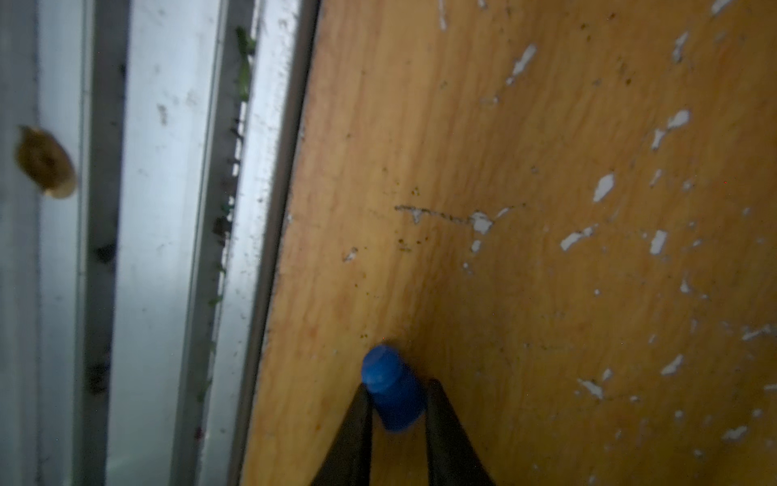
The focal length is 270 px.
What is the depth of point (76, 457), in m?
0.09
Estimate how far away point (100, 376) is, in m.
0.09
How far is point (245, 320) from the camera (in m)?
0.09
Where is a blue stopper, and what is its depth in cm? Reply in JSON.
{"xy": [389, 380], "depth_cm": 8.6}
